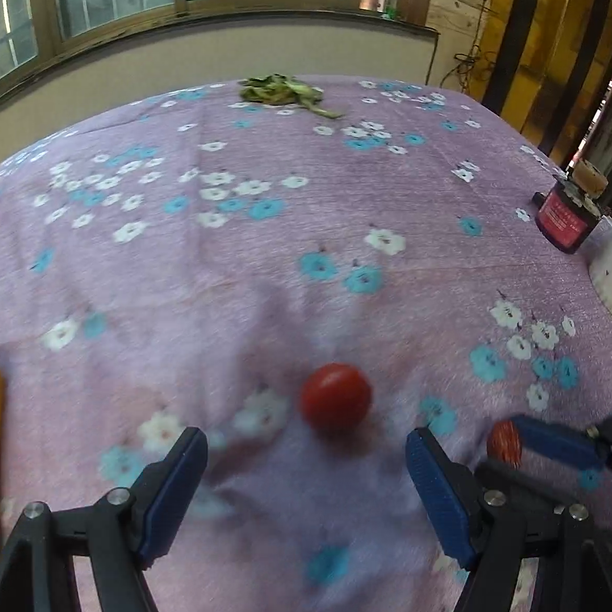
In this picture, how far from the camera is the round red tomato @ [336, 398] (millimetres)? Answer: Approximately 126 millimetres.
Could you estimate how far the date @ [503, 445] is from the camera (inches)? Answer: Approximately 4.9 inches.
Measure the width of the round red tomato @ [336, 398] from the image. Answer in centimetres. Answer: Approximately 2.9 centimetres.
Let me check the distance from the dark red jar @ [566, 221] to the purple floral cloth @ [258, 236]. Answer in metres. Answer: Approximately 0.272 metres.
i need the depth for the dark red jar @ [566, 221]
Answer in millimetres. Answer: Approximately 203 millimetres.
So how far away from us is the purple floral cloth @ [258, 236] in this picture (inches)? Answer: Approximately 7.8 inches.
